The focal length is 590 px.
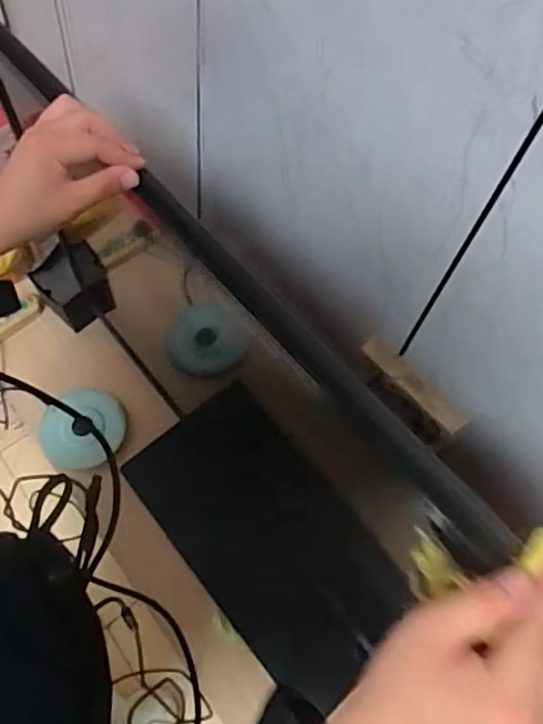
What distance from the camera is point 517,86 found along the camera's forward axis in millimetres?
432

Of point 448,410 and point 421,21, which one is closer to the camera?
point 421,21

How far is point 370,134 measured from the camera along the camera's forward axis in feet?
1.889

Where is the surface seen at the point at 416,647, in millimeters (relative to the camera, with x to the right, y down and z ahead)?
(72, 145, 328)

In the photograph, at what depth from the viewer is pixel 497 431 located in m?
0.707

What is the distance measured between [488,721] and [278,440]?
0.797m

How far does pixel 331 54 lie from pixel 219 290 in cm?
72.3

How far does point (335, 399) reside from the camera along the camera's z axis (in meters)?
1.067

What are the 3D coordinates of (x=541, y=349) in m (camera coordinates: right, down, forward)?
(0.244, -0.014, 0.573)

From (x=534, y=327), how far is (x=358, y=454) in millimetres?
538

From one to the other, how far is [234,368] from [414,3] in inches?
29.79

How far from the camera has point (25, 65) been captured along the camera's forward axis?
1.808 ft

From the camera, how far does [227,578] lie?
1.016 m

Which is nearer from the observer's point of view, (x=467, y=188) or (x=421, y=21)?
(x=421, y=21)

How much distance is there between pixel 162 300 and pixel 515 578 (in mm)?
1046

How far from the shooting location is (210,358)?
1.178 metres

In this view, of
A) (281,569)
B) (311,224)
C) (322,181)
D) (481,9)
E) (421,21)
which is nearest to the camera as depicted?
(481,9)

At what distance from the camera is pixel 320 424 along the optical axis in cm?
107.9

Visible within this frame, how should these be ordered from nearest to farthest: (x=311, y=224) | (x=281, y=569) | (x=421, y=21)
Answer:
(x=421, y=21) < (x=311, y=224) < (x=281, y=569)

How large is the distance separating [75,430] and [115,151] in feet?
2.364

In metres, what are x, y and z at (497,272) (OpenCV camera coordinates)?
(0.202, -0.082, 0.554)

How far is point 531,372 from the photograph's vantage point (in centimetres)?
60.5

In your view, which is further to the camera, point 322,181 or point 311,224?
point 311,224
